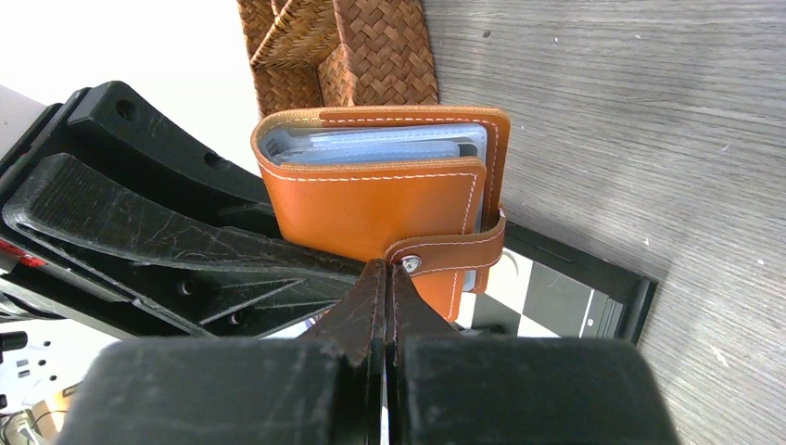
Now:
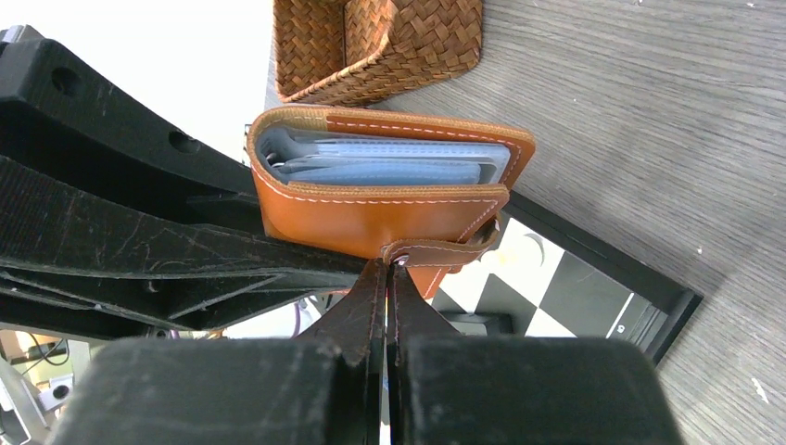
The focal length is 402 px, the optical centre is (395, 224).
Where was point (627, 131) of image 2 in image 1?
[569, 148]
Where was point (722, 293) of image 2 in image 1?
[672, 276]
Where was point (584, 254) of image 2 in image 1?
[551, 261]
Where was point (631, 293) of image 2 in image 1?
[591, 290]
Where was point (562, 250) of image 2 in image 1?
[531, 262]
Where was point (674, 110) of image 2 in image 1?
[601, 127]
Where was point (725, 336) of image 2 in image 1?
[682, 314]
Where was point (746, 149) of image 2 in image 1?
[662, 152]
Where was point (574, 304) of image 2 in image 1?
[549, 307]
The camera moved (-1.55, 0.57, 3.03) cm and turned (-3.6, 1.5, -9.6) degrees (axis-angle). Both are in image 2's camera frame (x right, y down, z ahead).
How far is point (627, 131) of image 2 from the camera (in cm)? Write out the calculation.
In image 1: (569, 148)
Lens distortion: small
With the camera's turn undone = (569, 148) rotated by (3.6, -1.5, 9.6) degrees = (571, 152)
Shift in x = 571 − 627 = -56 px
Pixels from centre = 571 − 395 = 176 px
Depth = (focal length × move right − pixels from centre × move ahead) ÷ shift = (402 × (-1.55) − 176 × 3.03) ÷ (-56) = (-623.1 − 533.28) ÷ (-56) = -1156.38 ÷ (-56) = 20.6 cm
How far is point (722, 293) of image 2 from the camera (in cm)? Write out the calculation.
In image 1: (672, 276)
Lens distortion: small
With the camera's turn undone = (672, 276) rotated by (3.6, -1.5, 9.6) degrees = (644, 293)
Shift in x = 644 − 722 = -78 px
Pixels from centre = 644 − 395 = 249 px
Depth = (focal length × move right − pixels from centre × move ahead) ÷ shift = (402 × (-1.55) − 249 × 3.03) ÷ (-78) = (-623.1 − 754.47) ÷ (-78) = -1377.57 ÷ (-78) = 17.7 cm
